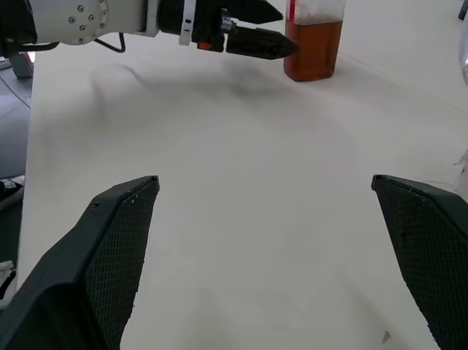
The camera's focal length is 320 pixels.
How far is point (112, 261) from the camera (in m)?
0.068
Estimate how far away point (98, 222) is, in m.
0.068
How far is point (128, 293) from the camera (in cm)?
7.5
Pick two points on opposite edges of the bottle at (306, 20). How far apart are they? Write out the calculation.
Physical span ≈ 6.1 cm
Edge pixels: (286, 20), (341, 22)
Apparent span = √((341 − 286)² + (22 − 20)²) = 55 px
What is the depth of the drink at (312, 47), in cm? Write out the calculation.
Physical span ≈ 6.3 cm
Edge pixels: (312, 80), (313, 25)
Apparent span = √((313 − 312)² + (80 − 25)²) = 55 px
Distance = focal length × physical span ÷ apparent span = 320 × 6.3 ÷ 55 = 36.7 cm
